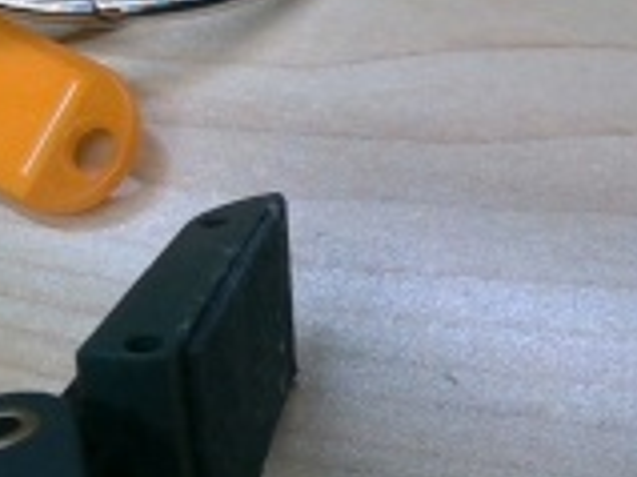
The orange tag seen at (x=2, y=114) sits 127 millimeters from the camera.
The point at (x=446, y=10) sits 135 millimeters from the camera.
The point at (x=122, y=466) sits 69 millimeters from the camera.
